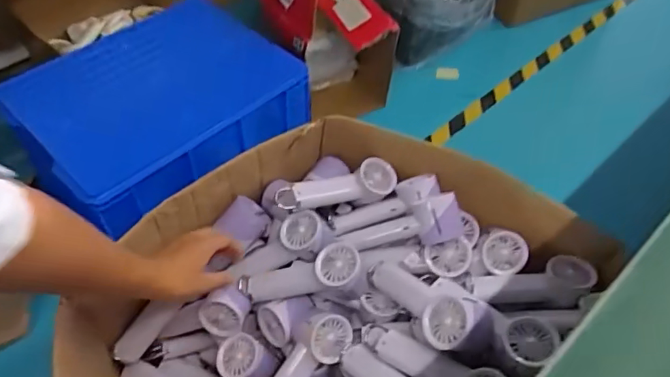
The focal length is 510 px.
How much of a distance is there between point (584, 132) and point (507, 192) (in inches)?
45.63

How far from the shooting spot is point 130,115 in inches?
39.44

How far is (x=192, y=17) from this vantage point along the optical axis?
118.4cm

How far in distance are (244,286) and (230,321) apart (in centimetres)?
5.3

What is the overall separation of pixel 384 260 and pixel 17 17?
1.075 metres

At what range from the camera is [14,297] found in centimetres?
94.3

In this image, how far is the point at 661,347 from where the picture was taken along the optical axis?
0.964 m

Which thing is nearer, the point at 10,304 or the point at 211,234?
the point at 211,234

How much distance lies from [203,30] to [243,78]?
0.188 metres

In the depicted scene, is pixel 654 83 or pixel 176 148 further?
pixel 654 83

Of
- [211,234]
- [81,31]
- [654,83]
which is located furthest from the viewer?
[654,83]

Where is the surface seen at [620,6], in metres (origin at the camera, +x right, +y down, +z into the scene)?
(0.921, -0.586, 1.659)

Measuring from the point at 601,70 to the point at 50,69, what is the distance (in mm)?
1509

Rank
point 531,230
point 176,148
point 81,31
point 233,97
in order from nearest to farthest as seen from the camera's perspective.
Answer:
point 531,230 < point 176,148 < point 233,97 < point 81,31

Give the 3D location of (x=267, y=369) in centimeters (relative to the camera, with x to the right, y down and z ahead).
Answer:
(-9.5, 25.5, 72.4)

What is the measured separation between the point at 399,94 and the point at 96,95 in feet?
2.907

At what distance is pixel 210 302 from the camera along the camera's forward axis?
70.8 centimetres

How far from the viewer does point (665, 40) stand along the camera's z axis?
1442 mm

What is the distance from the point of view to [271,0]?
1.163m

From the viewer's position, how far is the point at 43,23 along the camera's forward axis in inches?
50.21

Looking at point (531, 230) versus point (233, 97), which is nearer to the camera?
point (531, 230)

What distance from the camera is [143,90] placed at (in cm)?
105.2

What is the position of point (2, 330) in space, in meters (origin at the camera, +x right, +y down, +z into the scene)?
(-0.603, 0.258, 0.934)
